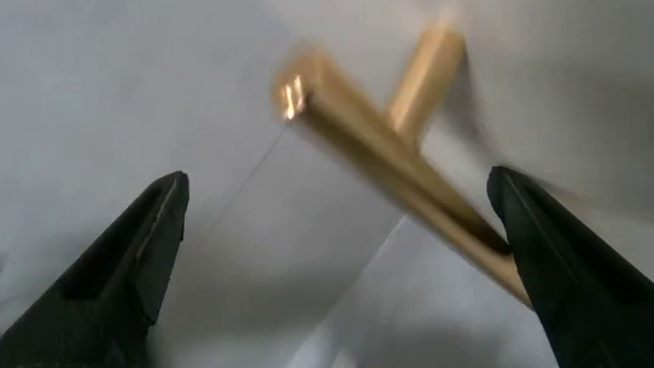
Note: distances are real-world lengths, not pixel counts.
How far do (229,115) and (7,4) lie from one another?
243 millimetres

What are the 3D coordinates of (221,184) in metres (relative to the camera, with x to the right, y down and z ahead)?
(-0.149, 0.000, 0.549)

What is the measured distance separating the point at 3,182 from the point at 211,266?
0.343 meters

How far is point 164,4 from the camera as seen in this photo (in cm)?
41.9

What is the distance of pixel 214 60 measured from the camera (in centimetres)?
46.8

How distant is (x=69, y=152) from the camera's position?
0.450m

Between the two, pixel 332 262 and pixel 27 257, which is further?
pixel 332 262

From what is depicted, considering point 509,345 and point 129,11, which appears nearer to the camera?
point 129,11

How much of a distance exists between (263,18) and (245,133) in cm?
14.5

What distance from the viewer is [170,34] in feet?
1.426

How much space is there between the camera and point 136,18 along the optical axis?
16.34 inches

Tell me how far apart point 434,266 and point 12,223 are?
70.4 cm

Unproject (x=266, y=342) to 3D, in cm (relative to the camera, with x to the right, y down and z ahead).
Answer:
(-13.1, 33.9, 83.5)

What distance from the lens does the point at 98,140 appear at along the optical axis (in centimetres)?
45.7

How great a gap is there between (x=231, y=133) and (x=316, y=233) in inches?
12.48

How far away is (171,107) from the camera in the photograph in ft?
1.553

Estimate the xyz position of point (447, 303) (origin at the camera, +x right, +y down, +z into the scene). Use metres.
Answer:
(0.229, 0.229, 0.763)

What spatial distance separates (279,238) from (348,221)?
0.477 feet

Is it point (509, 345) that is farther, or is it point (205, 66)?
point (509, 345)

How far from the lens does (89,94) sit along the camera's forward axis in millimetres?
431

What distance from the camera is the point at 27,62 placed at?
0.394 m
